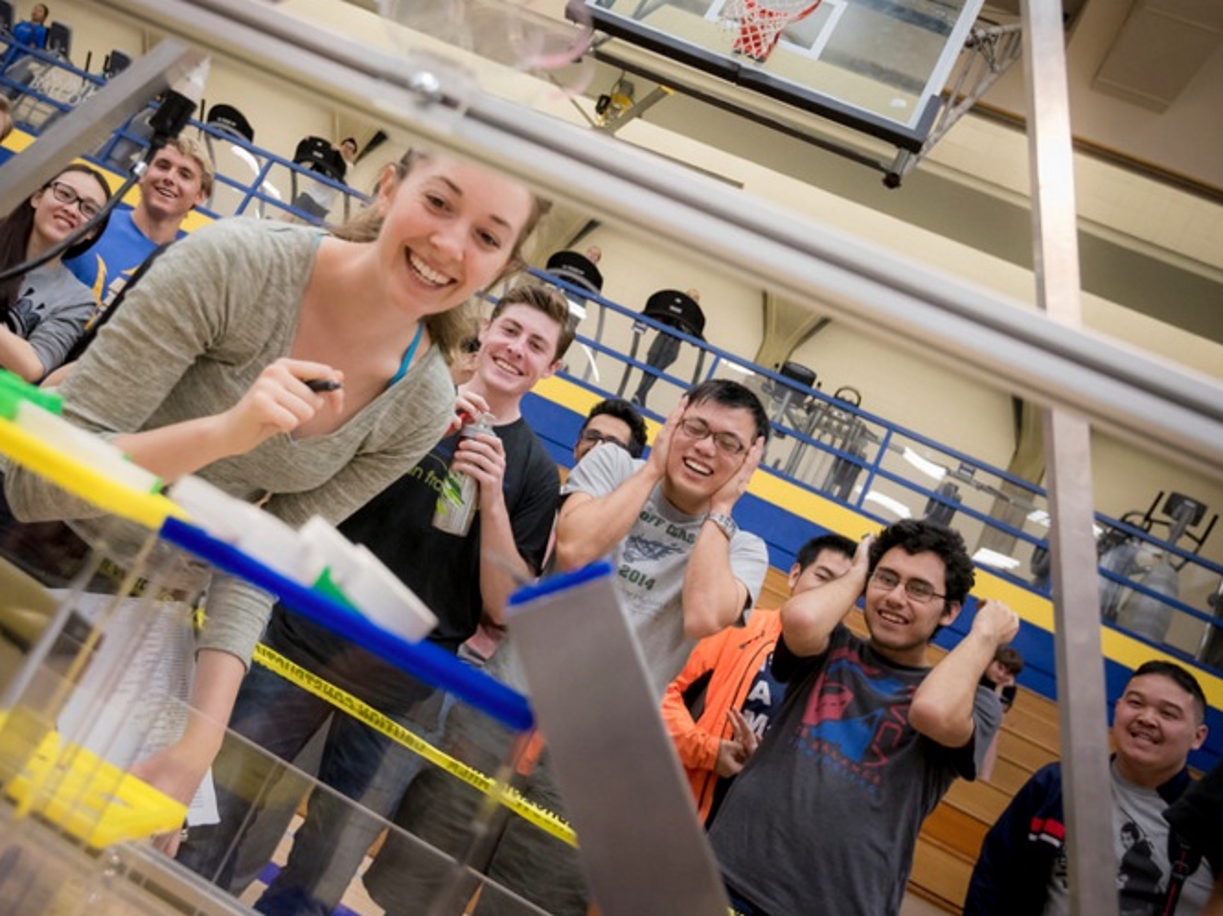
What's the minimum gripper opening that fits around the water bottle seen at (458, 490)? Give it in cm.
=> 6.6 cm
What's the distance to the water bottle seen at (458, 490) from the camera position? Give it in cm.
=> 235.7 cm
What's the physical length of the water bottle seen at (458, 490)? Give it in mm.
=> 212 mm
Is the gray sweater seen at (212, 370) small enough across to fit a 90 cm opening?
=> Yep
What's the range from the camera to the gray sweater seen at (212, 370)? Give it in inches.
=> 71.4 in
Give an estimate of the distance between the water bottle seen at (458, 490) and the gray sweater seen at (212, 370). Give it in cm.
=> 66.9 cm
